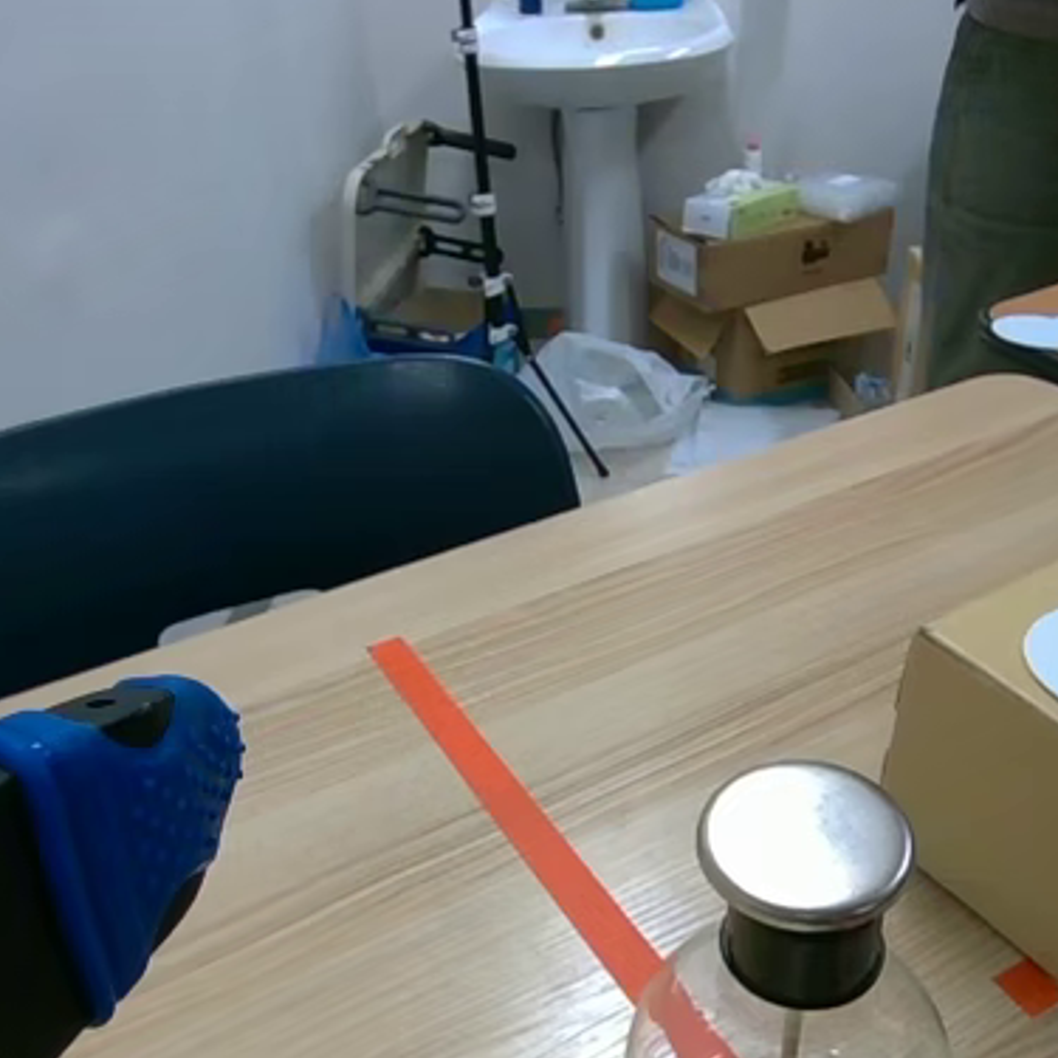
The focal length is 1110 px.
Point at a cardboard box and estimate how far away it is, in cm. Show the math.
Position in the image: (811, 255)
Edge pixels: (650, 266), (887, 260)
Size in pixels = sqrt((887 - 650)**2 + (266 - 260)**2) = 237 px
Actual size ~ 49.4 cm
Distance = focal length * actual size / size in pixels = 1110 * 49.4 / 237 = 231.4 cm
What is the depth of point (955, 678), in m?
0.39
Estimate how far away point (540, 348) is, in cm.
246.5
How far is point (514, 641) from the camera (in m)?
0.56
